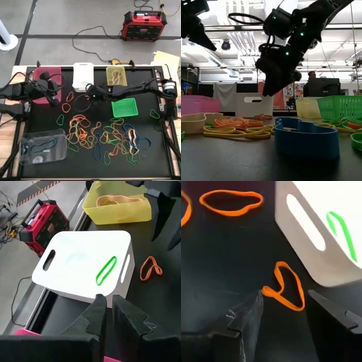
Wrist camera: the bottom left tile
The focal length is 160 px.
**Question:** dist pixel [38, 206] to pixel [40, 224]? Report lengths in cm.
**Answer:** 24.9 cm.

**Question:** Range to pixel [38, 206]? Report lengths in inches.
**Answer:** 66.9 in.

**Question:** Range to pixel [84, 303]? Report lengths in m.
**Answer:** 0.361 m.

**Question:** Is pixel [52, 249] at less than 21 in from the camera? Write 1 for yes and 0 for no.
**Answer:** 1

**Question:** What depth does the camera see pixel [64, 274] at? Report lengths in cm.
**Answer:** 40.3 cm.

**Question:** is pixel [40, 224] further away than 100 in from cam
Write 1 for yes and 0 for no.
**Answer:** 0

